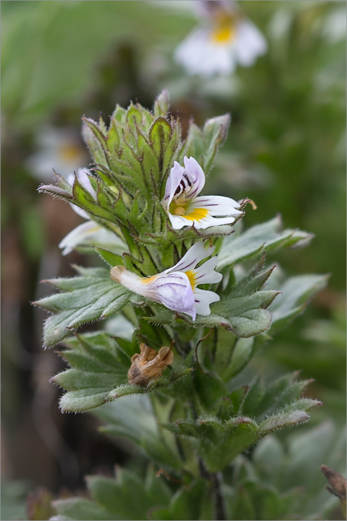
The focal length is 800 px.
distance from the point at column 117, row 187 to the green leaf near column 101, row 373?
0.016m
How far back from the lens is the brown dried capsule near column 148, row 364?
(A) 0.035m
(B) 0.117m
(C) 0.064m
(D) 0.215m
(C) 0.064m
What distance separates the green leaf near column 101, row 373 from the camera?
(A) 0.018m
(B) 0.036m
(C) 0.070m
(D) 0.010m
(C) 0.070m
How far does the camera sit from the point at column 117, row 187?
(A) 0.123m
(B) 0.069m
(B) 0.069m
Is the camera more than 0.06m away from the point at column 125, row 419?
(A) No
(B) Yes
(B) Yes
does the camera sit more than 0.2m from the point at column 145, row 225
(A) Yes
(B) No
(B) No
